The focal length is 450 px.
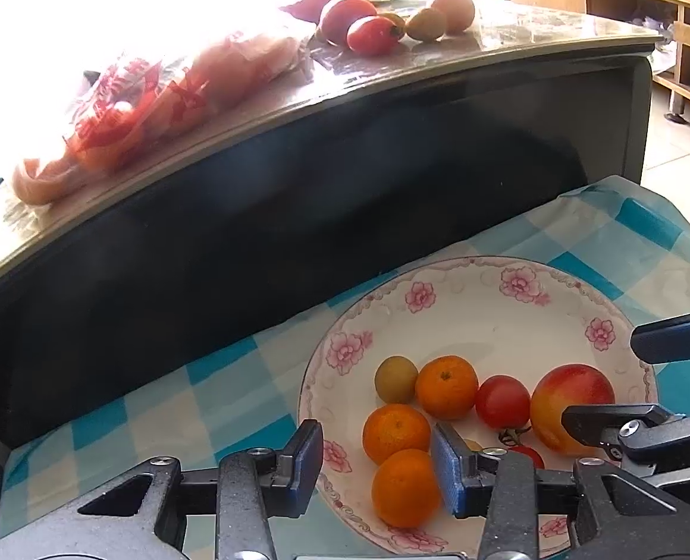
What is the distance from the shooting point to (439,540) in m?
0.161

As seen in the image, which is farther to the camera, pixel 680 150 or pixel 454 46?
pixel 680 150

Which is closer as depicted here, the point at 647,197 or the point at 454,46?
the point at 454,46

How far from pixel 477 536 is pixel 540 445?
0.055 metres

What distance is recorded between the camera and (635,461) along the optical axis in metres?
0.100

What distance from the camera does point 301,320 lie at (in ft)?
0.984

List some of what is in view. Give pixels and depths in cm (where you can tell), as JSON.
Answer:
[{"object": "flowered white plate", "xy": [476, 313], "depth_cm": 25.6}, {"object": "orange", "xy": [404, 485], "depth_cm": 16.6}, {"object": "dark curved table", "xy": [274, 177], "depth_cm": 23.9}, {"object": "peach", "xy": [568, 398]}]

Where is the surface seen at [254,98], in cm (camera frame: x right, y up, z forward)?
(-5.5, 11.0, 24.8)

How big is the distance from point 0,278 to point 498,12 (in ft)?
1.461

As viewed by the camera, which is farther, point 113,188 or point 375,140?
point 375,140

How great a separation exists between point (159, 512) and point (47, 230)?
0.635ft

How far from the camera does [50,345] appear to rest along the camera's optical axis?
244mm

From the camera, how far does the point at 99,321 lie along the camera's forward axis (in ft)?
0.820

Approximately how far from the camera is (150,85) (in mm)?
207

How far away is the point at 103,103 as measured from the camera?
19.6 cm

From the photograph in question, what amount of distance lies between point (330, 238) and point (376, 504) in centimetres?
16.4

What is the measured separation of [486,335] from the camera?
24.7 centimetres

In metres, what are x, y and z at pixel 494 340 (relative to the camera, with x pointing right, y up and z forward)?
(0.085, -0.034, 0.243)
